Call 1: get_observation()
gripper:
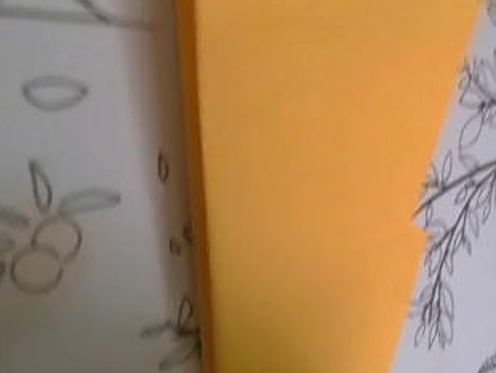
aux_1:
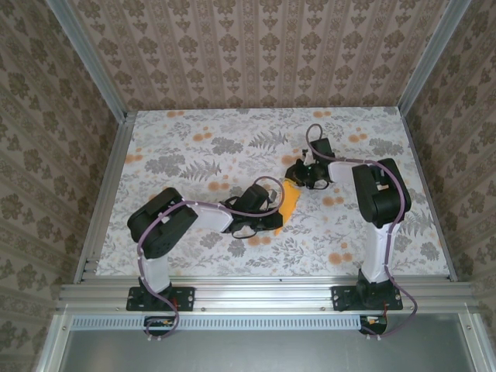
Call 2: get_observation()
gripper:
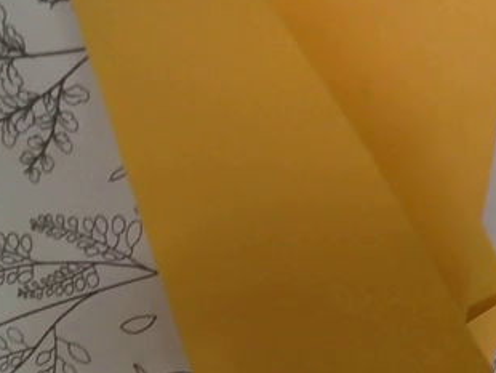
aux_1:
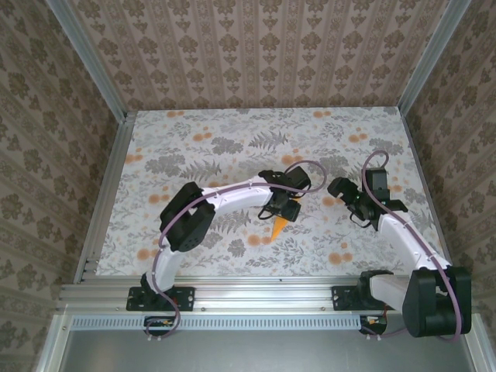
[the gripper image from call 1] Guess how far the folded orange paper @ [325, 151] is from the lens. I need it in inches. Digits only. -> 3.4
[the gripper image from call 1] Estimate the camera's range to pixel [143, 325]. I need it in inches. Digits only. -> 3.0
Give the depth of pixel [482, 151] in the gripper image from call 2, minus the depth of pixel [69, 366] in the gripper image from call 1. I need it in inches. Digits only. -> 1.1
